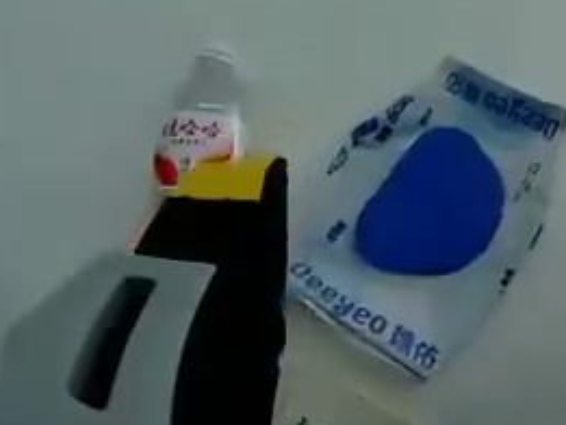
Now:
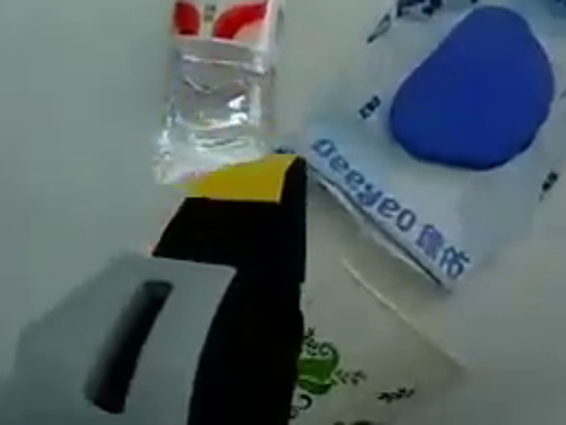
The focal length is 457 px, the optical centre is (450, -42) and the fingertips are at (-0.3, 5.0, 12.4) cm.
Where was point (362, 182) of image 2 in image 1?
[336, 296]
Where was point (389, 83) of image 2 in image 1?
[351, 208]
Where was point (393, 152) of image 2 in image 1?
[361, 268]
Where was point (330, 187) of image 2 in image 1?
[308, 303]
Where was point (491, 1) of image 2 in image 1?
[439, 122]
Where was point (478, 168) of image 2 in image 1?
[440, 273]
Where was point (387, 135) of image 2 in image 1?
[354, 254]
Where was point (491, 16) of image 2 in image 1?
[440, 136]
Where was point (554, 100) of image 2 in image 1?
[505, 205]
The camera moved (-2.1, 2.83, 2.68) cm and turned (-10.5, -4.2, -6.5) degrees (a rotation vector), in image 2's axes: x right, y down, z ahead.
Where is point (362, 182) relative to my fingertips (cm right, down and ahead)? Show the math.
Match in image 1: (336, 296)
Lens distortion: too large to triangulate
Depth by eye ≈ 18.0 cm
Right of the camera ≈ -3.8 cm
Down from the camera ≈ 9.8 cm
From the fingertips = (right, down, depth) - fingertips = (-3.8, 9.8, 18.0) - (-0.3, 5.0, 12.4) = (-3.5, 4.8, 5.6) cm
Between the fingers? no
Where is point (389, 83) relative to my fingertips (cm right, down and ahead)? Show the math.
Match in image 1: (351, 208)
Lens distortion: too large to triangulate
Depth by eye ≈ 22.9 cm
Right of the camera ≈ -3.2 cm
Down from the camera ≈ 6.5 cm
From the fingertips = (right, down, depth) - fingertips = (-3.2, 6.5, 22.9) - (-0.3, 5.0, 12.4) = (-2.9, 1.5, 10.5) cm
Between the fingers? no
